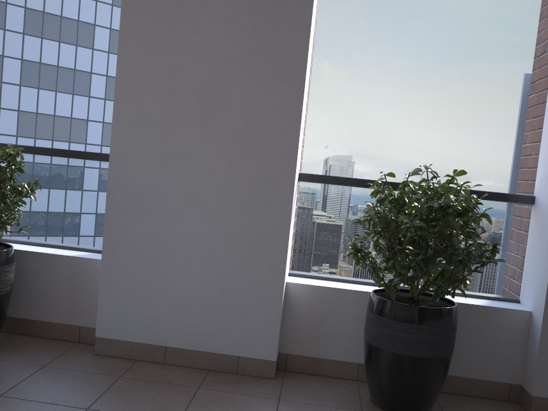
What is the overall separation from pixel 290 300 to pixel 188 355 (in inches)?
24.6

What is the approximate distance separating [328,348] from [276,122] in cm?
126

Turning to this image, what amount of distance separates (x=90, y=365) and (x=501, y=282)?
228 cm

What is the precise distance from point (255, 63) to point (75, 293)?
64.9 inches

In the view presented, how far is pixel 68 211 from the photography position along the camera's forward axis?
3.41 m

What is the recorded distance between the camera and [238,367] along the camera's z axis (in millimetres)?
3007

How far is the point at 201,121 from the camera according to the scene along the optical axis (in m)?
2.96

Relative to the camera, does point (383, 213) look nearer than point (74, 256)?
Yes

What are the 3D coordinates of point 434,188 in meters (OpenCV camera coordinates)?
(0.73, -0.08, 2.59)

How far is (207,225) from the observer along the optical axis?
9.79 ft

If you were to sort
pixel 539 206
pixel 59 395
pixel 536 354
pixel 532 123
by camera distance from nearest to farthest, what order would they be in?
pixel 59 395 < pixel 536 354 < pixel 539 206 < pixel 532 123

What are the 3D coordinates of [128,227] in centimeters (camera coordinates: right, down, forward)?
(-78, 12, 302)

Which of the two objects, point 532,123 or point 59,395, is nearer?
point 59,395

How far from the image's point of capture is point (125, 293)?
120 inches

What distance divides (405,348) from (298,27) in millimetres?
1657

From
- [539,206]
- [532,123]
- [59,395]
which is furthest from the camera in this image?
[532,123]

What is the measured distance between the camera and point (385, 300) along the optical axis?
2.68 meters

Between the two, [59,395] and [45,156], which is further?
[45,156]

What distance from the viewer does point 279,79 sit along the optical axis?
291 centimetres

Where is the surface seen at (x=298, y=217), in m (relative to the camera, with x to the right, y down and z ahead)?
(0.14, 0.07, 3.29)

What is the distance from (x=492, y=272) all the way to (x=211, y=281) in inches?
61.7

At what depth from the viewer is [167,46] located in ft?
9.69

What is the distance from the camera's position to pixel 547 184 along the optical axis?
299 cm
